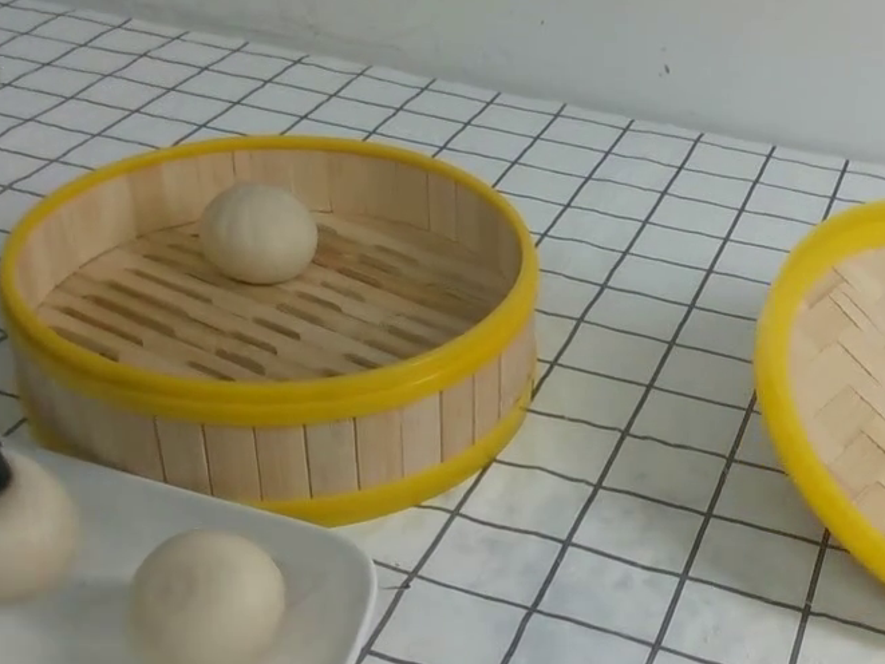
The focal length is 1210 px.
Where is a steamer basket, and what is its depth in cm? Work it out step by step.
Pixel: (269, 400)
Endpoints: (5, 322), (533, 336)
Size in pixels = sqrt((533 - 5)**2 + (336 - 322)**2) = 528 px
Real size ~ 20.4 cm
Distance from the camera = focal length * real size / size in pixels = 1210 * 20.4 / 528 = 46.8 cm
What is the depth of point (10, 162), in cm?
70.3
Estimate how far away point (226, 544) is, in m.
0.396
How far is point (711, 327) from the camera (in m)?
0.608
